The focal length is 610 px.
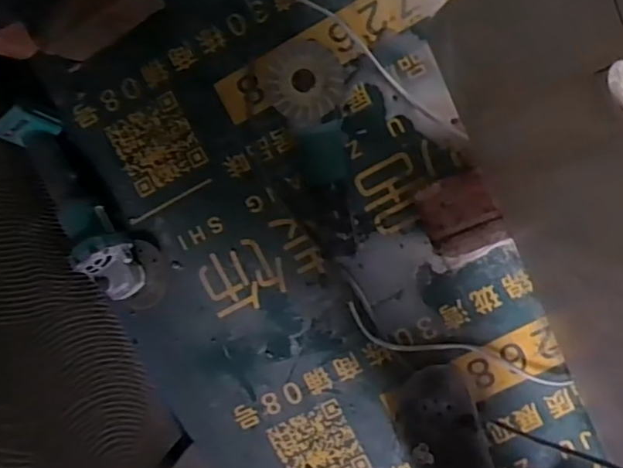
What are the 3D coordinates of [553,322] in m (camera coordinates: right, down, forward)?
(0.314, 0.114, 0.803)

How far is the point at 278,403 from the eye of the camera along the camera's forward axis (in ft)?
2.87

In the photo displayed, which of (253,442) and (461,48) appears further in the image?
(253,442)

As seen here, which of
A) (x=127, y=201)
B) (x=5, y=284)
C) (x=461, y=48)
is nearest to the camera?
(x=5, y=284)

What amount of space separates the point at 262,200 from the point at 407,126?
227 millimetres

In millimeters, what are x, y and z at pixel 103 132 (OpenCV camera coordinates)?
(-315, -154, 929)

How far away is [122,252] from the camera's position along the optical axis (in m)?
0.84

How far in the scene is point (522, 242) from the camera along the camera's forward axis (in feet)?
2.96

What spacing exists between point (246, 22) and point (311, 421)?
0.57 metres

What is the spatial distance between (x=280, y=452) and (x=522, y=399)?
1.127 feet

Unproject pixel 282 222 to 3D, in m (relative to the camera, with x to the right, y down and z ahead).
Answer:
(-0.041, -0.016, 0.863)

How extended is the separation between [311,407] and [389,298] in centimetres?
18.8

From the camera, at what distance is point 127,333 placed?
0.91 meters

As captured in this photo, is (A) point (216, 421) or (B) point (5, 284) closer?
(B) point (5, 284)

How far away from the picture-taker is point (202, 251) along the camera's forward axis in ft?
2.90

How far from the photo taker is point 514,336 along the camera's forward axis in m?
0.86

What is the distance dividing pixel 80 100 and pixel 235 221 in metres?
0.28

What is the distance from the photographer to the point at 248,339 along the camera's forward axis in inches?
35.38

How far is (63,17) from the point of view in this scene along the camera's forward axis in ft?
2.55

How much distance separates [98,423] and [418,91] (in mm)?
582

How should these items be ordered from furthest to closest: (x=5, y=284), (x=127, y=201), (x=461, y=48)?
(x=127, y=201)
(x=461, y=48)
(x=5, y=284)

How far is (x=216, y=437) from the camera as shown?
2.891 ft
